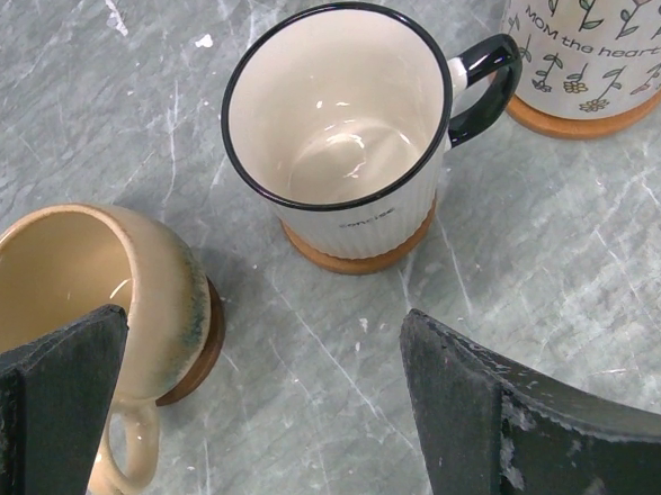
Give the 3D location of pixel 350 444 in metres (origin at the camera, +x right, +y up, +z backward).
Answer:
(0.010, -0.103, -0.254)

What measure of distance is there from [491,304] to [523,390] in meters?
0.183

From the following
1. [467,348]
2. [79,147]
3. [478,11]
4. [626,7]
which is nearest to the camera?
[467,348]

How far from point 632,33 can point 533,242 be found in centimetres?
10.3

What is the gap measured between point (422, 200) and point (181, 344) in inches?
4.94

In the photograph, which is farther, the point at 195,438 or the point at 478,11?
the point at 478,11

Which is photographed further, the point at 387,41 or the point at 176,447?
the point at 176,447

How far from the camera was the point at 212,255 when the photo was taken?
0.957ft

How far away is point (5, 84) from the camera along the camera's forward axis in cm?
35.2

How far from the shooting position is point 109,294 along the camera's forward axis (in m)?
0.272

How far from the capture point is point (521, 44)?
0.246 meters

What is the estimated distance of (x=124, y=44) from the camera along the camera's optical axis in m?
0.343

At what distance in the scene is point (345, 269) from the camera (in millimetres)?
270

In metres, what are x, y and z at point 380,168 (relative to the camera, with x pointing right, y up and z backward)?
(0.024, 0.039, -0.244)

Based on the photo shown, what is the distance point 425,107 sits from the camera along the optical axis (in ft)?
0.672

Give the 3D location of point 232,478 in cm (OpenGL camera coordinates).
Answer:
(-5.4, -12.6, -25.7)

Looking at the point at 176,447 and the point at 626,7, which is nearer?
the point at 626,7

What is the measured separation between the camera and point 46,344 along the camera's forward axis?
10.1 centimetres

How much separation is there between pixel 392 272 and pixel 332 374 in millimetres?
64

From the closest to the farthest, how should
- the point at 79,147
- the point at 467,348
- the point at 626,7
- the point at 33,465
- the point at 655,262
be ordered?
the point at 33,465
the point at 467,348
the point at 626,7
the point at 655,262
the point at 79,147

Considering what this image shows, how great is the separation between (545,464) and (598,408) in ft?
0.047

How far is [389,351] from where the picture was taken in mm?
263

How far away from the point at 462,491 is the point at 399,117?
0.556 feet
